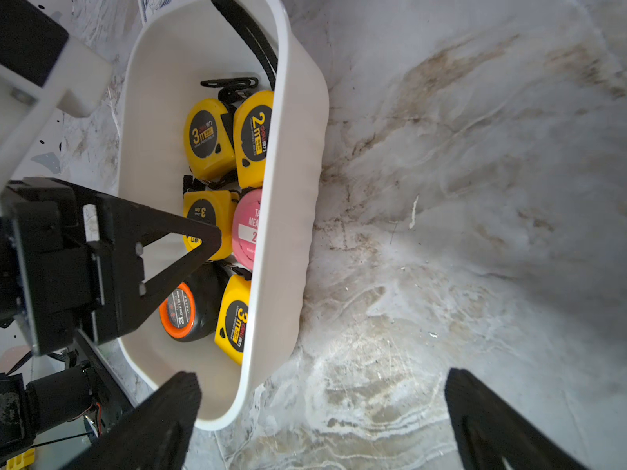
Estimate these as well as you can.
**Question:** Next, the distance between the spot at 577,123 and the spot at 164,405. [cm] A rough figure will do.
**Answer:** 19

**Question:** In this picture, how far from the camera is the spot at 337,241? [cm] A rough figure will do.
**Answer:** 18

**Question:** What depth would a depth sensor at the camera report for the spot at 598,330? [cm] A rough figure will do.
**Answer:** 11

**Question:** I'd like the distance from the camera to the spot at 577,123. [cm] A rough figure will do.
**Answer:** 12

